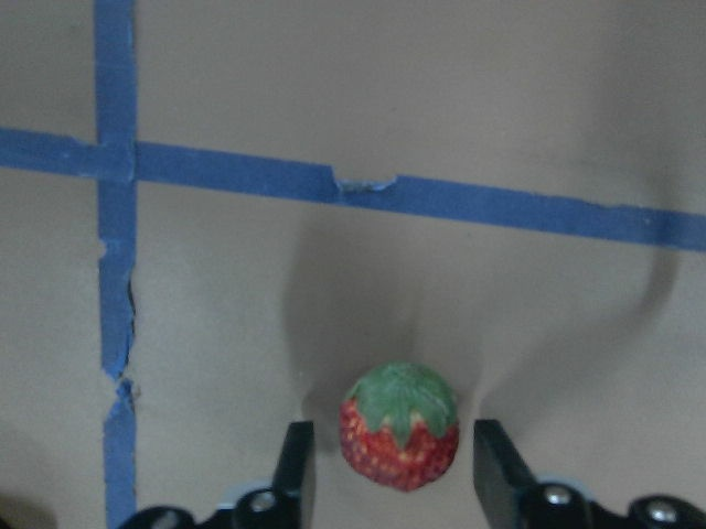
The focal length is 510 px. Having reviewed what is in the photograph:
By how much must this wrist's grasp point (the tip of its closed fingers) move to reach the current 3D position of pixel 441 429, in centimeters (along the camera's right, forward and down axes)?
(1.1, -2.4, -1.4)

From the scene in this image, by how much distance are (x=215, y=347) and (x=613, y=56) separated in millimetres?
127

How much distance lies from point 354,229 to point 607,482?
11.5cm

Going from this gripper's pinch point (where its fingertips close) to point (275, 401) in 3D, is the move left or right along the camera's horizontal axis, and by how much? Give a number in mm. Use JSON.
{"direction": "left", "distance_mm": 36}

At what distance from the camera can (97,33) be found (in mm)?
118

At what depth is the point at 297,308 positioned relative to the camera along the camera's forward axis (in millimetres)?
141

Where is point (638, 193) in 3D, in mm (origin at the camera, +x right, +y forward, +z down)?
(73, 132, -19)

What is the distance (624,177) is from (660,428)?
8.0 centimetres

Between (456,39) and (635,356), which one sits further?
(635,356)

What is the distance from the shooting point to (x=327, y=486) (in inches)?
6.34

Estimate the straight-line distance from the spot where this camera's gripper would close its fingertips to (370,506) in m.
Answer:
0.021

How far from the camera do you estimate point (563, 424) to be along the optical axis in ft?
0.506

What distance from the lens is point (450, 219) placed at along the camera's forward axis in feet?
0.439

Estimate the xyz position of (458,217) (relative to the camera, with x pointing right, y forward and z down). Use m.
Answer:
(0.027, 0.133, -0.013)

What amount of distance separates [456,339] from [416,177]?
0.156 ft

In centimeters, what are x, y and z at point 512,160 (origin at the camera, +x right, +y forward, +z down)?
(4.0, 12.9, -2.7)

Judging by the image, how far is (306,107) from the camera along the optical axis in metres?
0.124

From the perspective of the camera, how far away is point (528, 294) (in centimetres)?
14.1

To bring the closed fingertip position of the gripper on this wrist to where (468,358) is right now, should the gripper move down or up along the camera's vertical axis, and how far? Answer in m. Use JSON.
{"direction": "up", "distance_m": 0.031}

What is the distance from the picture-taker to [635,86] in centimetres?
12.3

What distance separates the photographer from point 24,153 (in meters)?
0.127

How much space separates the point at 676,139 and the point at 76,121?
0.148 meters

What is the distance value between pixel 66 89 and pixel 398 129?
0.080 metres

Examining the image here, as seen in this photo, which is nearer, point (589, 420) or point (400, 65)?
point (400, 65)

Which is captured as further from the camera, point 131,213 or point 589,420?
point 589,420
